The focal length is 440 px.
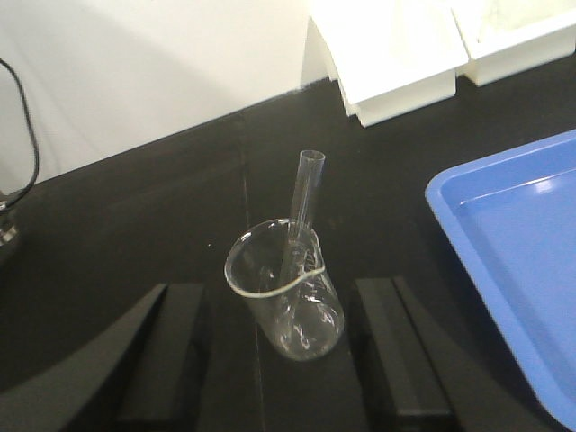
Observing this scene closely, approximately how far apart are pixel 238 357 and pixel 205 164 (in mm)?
363

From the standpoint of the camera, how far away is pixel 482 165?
0.434 metres

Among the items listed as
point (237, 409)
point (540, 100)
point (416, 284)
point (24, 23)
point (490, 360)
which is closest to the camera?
point (490, 360)

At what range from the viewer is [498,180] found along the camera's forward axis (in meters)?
0.435

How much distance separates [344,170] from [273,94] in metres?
0.300

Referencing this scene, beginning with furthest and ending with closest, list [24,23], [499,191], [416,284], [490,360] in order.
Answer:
[24,23], [499,191], [416,284], [490,360]

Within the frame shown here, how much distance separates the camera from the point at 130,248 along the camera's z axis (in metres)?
0.587

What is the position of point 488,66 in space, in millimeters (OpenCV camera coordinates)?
(271, -169, 575)

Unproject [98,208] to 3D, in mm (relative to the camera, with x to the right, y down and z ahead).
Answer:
(-281, 17, 701)

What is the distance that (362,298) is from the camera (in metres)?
0.102

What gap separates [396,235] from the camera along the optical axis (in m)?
0.445

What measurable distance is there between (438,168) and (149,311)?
45.5 cm

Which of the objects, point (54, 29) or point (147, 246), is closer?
point (147, 246)

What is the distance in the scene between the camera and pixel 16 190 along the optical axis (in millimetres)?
853

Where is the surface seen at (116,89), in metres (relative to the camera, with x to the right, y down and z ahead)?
(-0.277, -0.186, 0.767)

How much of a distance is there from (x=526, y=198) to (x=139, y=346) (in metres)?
0.424

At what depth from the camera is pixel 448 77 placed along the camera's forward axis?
1.899 ft

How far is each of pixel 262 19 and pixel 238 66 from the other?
86mm

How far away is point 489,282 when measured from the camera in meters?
0.335

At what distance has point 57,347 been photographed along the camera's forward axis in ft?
1.608

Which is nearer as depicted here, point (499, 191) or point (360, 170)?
point (499, 191)

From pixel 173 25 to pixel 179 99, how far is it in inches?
4.93

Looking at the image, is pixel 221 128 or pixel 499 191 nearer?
pixel 499 191
